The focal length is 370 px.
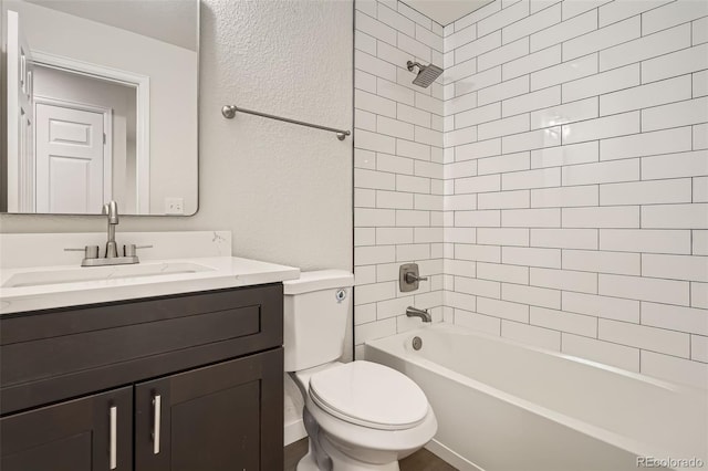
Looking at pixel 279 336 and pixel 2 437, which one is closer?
pixel 2 437

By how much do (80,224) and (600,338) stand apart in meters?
2.25

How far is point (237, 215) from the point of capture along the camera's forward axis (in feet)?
5.19

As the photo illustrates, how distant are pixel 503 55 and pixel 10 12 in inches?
86.6

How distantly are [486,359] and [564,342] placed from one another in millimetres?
429

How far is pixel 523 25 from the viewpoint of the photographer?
2.04 meters

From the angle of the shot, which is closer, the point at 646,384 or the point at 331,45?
the point at 646,384

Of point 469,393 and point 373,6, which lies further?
point 373,6

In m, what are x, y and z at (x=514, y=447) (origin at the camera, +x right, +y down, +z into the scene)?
(0.62, 0.81, 1.41)

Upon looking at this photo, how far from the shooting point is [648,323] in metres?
1.64

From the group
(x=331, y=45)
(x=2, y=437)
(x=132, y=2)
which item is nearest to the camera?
(x=2, y=437)

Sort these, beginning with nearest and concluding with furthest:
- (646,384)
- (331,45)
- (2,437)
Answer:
(2,437), (646,384), (331,45)

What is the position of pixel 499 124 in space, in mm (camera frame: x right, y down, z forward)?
(852, -651, 2150)

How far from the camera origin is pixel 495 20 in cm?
217

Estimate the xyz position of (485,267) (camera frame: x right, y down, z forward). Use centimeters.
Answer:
(80, 19, 224)

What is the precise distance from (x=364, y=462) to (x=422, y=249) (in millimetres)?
1319

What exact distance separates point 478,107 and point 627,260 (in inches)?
46.2

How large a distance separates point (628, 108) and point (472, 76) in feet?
2.96

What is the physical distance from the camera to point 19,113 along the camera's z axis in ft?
3.74

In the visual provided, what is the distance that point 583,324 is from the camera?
1832 mm

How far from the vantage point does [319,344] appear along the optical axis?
149 centimetres

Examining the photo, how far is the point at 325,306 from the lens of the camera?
1.50 meters

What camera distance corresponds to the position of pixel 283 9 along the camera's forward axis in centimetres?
171
